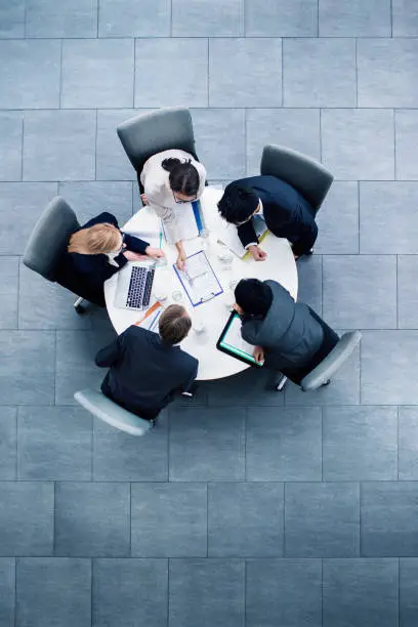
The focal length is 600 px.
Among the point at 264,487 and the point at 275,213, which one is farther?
the point at 264,487

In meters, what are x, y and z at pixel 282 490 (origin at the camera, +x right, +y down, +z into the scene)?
(0.45, 1.08, 3.70)

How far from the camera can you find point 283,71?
3834mm

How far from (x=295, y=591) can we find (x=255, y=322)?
1.87 metres

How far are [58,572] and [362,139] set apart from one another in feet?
10.8

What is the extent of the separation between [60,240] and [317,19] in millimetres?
2198

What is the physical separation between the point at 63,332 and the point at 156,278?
1.01 meters

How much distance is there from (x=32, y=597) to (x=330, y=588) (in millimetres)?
1832

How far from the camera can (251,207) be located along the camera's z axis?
2.81 metres

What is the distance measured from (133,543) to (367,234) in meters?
2.40

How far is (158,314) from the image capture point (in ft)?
9.90

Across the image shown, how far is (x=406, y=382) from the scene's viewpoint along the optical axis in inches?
146

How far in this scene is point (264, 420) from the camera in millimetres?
3701

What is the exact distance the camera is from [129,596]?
12.1ft

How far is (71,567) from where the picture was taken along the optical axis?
3.71m

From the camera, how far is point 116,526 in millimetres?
3707

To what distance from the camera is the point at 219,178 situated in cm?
380

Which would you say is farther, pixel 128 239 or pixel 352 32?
pixel 352 32

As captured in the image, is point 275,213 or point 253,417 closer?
point 275,213

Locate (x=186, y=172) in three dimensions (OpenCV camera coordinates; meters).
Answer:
(-0.10, -0.67, 2.86)

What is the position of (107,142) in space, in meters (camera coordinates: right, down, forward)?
(-0.65, -1.08, 3.82)
